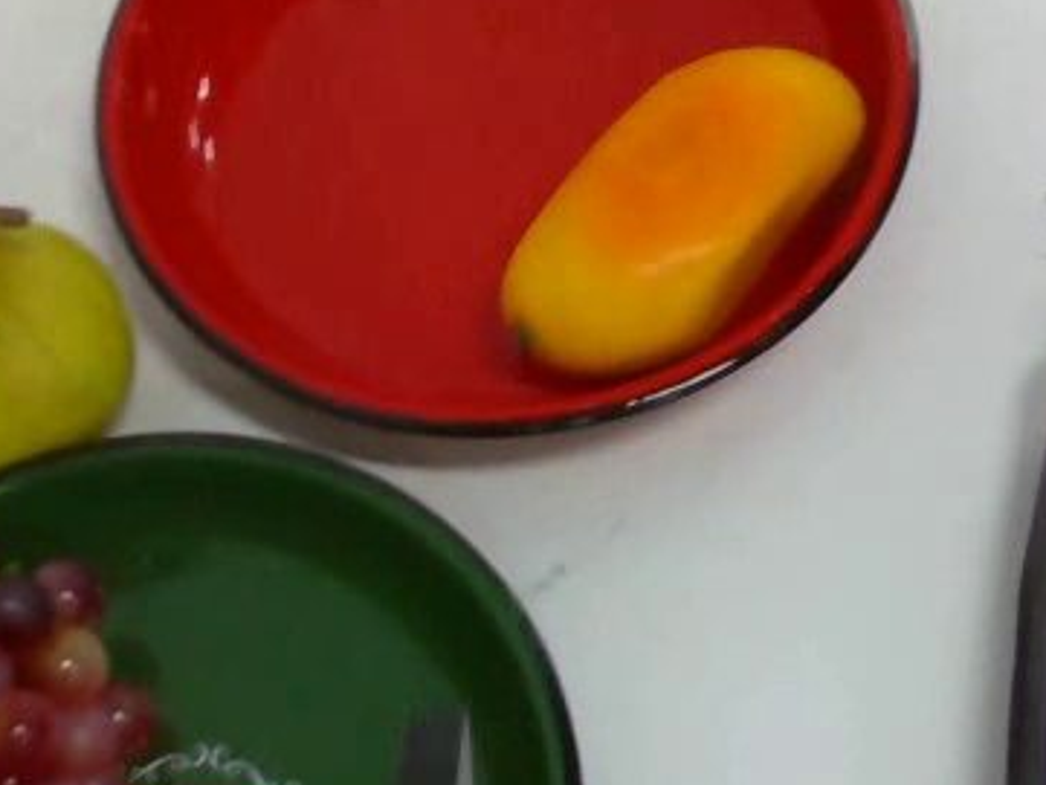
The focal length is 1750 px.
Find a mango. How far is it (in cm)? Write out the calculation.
Position in the image: (644, 250)
Edges: (551, 366), (803, 52)
Size in the image = √((803 − 551)² + (366 − 52)²) = 403 px
True size ≈ 11.5 cm
Depth = focal length × true size / size in the image = 1750 × 11.5 / 403 = 49.9 cm
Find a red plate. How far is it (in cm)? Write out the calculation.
Position in the image: (375, 47)
Edges: (99, 140), (908, 140)
Size in the image = 908 − 99 = 809 px
True size ≈ 23.3 cm
Depth = focal length × true size / size in the image = 1750 × 23.3 / 809 = 50.4 cm
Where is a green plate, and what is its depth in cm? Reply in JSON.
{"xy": [296, 606], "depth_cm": 47.2}
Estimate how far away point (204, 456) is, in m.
0.467
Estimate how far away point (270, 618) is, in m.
0.473
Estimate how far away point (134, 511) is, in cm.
47.6
